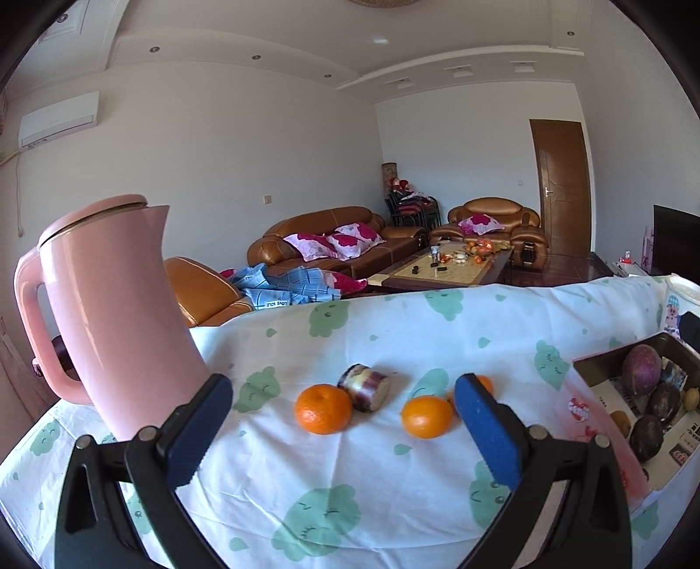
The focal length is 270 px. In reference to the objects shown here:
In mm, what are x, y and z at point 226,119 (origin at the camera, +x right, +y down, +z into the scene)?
(-1175, -1822, 2078)

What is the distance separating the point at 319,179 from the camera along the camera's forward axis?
10.403 feet

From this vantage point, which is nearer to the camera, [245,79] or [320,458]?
[320,458]

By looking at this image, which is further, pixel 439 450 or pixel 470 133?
pixel 470 133

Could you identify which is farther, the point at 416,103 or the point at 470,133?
the point at 416,103

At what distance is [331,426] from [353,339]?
104 mm

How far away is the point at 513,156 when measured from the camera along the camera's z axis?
2.958 metres

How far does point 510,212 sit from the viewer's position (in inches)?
118.06

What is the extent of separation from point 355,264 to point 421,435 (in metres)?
2.196

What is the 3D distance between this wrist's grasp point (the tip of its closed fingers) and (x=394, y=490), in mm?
104

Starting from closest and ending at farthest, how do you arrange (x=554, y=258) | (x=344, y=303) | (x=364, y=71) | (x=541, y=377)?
(x=541, y=377) < (x=344, y=303) < (x=364, y=71) < (x=554, y=258)

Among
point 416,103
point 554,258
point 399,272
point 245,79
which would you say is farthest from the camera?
point 416,103

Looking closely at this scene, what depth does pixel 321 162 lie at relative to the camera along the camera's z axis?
3.170m

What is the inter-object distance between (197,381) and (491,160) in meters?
4.398

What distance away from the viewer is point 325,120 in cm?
310.9

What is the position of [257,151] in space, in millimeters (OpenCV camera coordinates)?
(-903, -1578, 2437)

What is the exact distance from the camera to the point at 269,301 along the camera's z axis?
104.2 centimetres

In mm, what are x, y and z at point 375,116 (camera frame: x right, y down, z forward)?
(585, -3260, 3932)

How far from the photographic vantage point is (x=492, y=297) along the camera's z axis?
0.269 m

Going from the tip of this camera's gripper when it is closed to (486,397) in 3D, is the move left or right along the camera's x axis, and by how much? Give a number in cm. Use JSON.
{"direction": "right", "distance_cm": 5.2}

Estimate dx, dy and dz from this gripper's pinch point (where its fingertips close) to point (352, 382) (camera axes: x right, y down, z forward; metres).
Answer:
(0.009, 0.037, 0.095)

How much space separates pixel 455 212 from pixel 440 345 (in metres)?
3.801

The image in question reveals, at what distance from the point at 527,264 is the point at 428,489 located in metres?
3.227

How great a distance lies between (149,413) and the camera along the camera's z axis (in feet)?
0.544

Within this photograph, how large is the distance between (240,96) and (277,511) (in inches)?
127.38

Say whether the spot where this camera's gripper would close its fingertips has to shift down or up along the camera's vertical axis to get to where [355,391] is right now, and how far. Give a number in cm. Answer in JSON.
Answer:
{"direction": "down", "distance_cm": 4.5}

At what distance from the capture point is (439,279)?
145.5 centimetres
